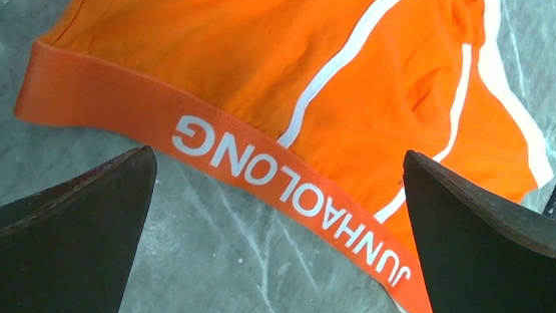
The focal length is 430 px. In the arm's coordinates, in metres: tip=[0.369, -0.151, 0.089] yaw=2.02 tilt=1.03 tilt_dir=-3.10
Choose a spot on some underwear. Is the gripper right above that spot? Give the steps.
Underwear: pixel (270, 41)
Where the gripper would land: (208, 148)
Gap right in the image ≈ 0.032 m
Gap up in the image ≈ 0.052 m
Image right, in the arm's axes = (cos(yaw), sin(yaw)) = (cos(2.02), sin(2.02)) = (-0.434, 0.901)
Image up, in the arm's axes = (-sin(yaw), cos(yaw)) = (-0.901, -0.434)
Move = gap right × image right + gap up × image up = 0.032 × (-0.434, 0.901) + 0.052 × (-0.901, -0.434) = (-0.061, 0.006) m
Goal = tip + move = (0.369, -0.151) + (-0.061, 0.006) = (0.308, -0.145) m
Distance to move = √((-0.061)² + 0.006²) = 0.061 m
Lined up (within 0.02 m)? 0.061 ≥ 0.02, so no
